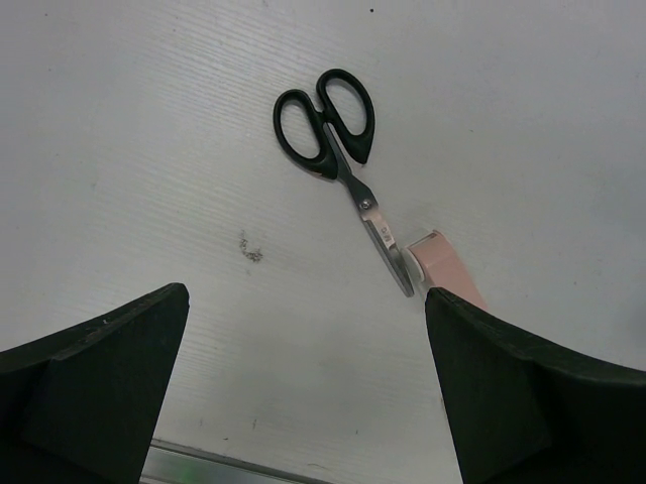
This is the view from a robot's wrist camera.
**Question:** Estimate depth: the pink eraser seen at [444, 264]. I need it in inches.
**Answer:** 10 in

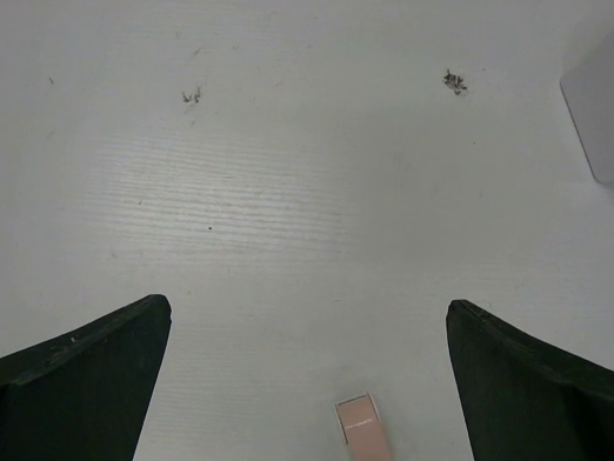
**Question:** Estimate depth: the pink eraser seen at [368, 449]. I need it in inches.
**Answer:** 11 in

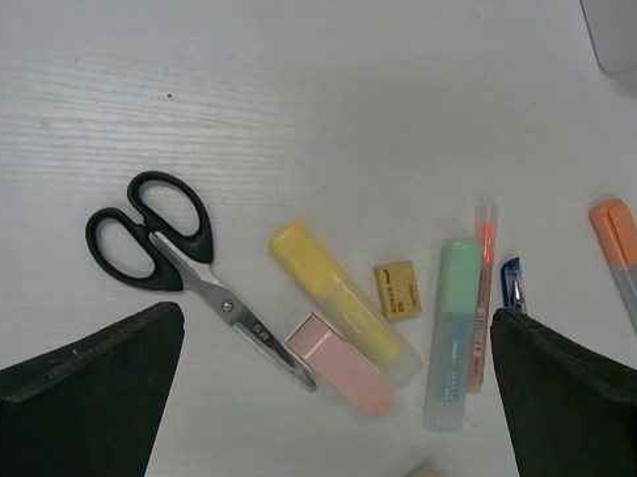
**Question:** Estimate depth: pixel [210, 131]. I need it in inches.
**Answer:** 12 in

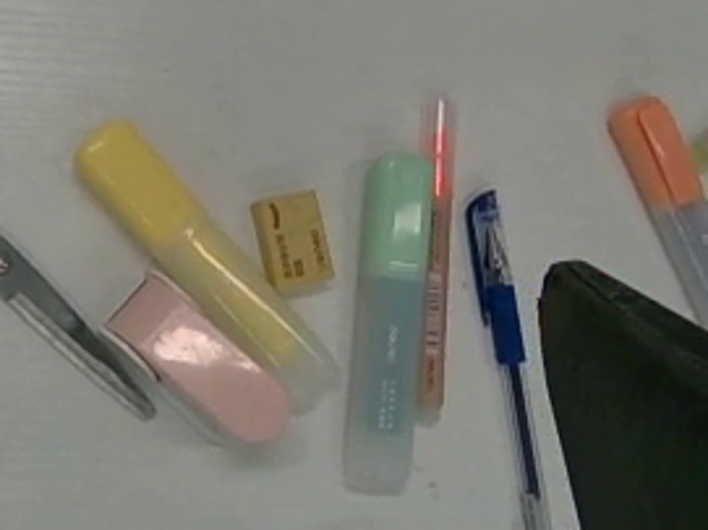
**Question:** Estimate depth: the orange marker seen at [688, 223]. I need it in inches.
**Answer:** 16 in

